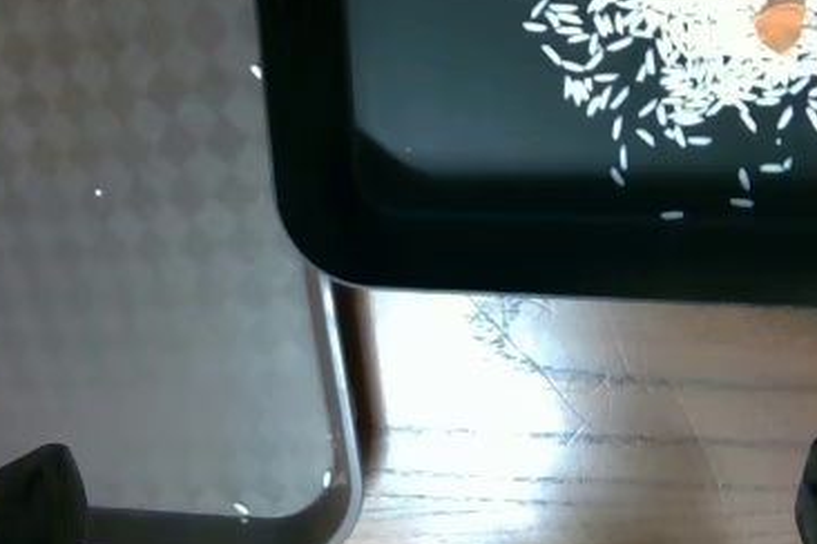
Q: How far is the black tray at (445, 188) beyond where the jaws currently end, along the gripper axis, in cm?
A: 14.0 centimeters
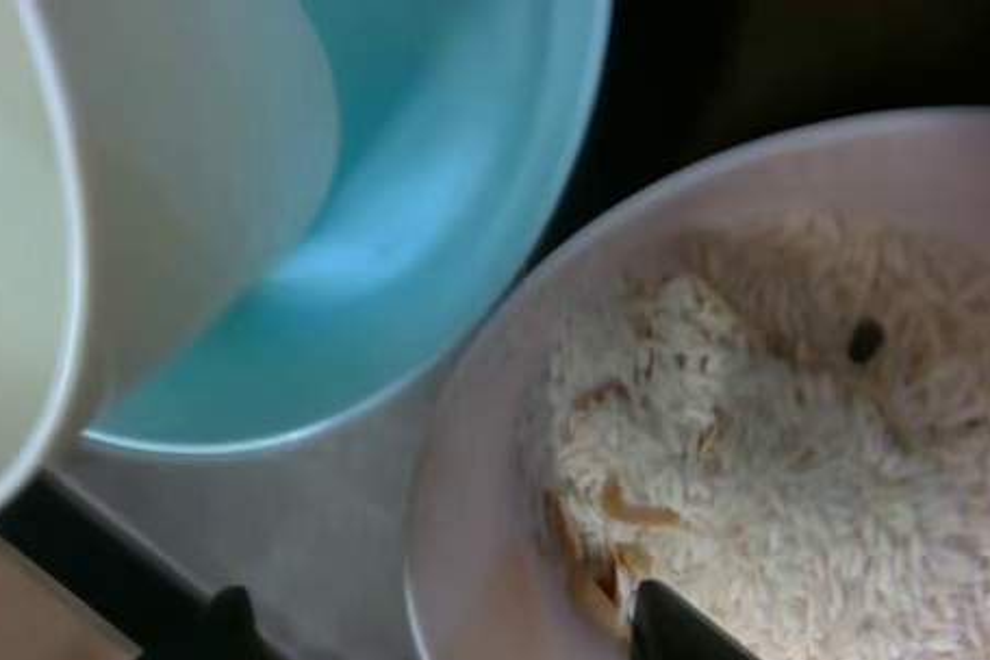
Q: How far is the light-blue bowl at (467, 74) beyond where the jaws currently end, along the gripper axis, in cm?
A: 6.2 centimeters
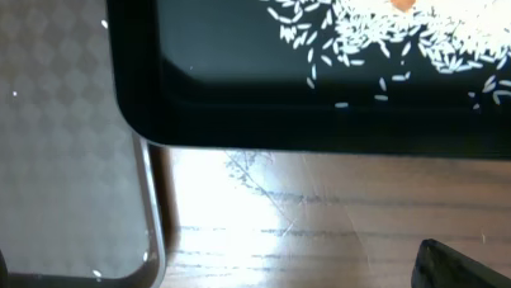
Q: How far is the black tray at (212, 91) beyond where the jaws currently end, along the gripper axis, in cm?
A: 14.1 centimeters
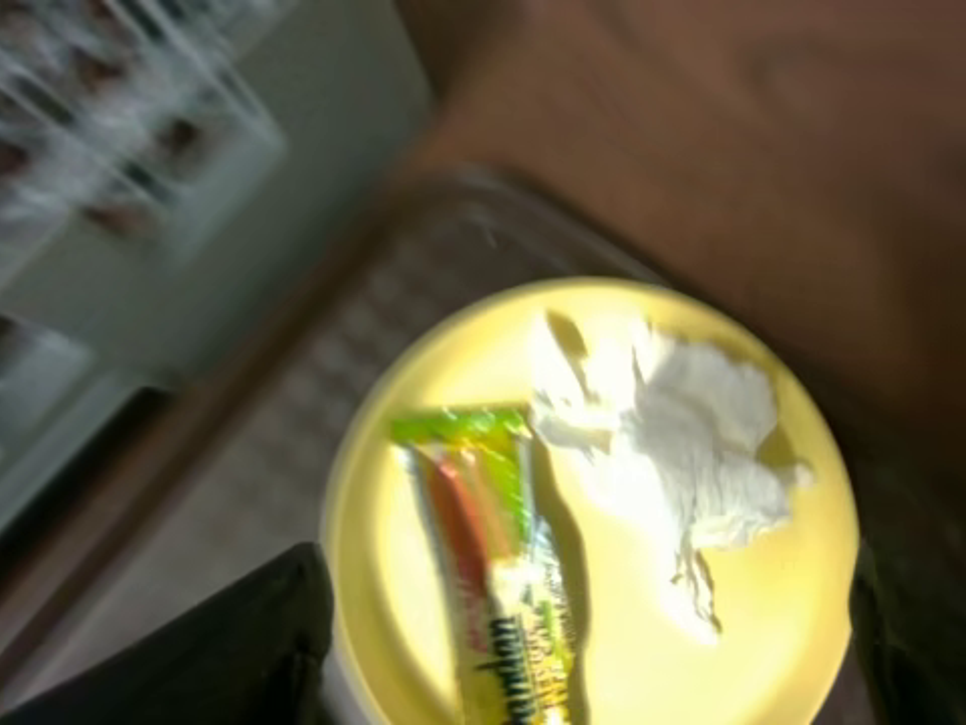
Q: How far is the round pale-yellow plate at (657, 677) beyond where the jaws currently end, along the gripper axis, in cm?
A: 9.3 centimeters
